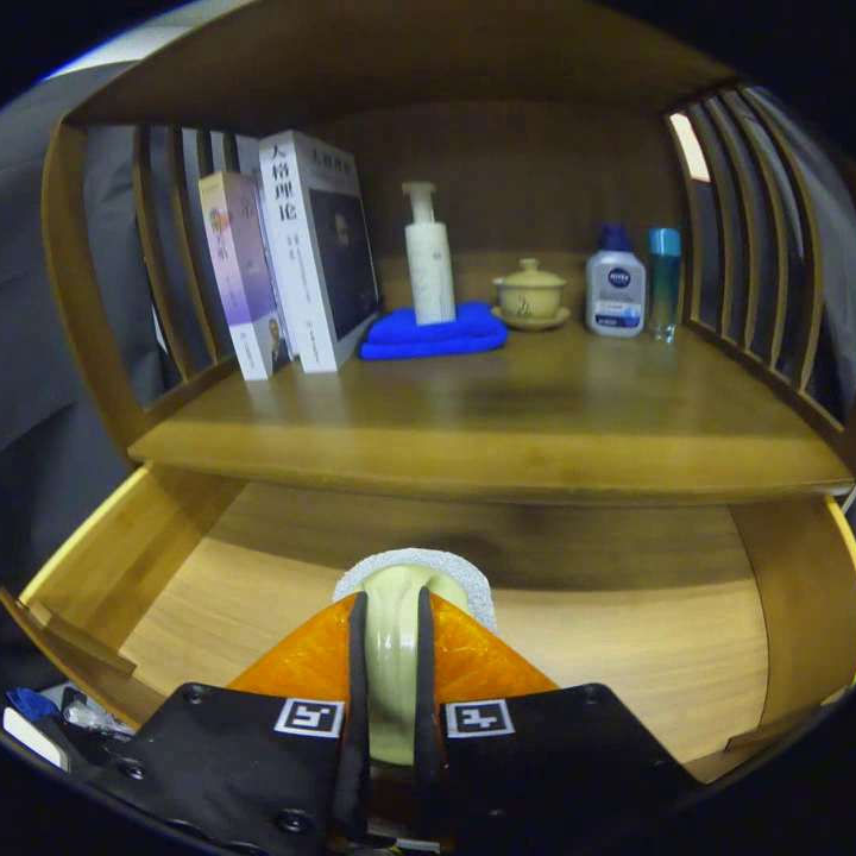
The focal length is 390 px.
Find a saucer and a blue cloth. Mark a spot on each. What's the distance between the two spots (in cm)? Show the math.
Saucer: at (559, 319), depth: about 37.4 cm
Blue cloth: at (473, 334), depth: about 34.3 cm
Difference in the image plane: about 10.8 cm
Depth difference = 37.4 - 34.3 = 3.1 cm
Total distance = sqrt(difference in the image plane^2 + depth difference^2) = sqrt(10.8^2 + 3.1^2) = 11.2 cm
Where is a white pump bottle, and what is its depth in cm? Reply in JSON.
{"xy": [426, 239], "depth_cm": 33.8}
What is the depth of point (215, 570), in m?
0.280
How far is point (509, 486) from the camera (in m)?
0.182
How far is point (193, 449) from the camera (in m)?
0.255
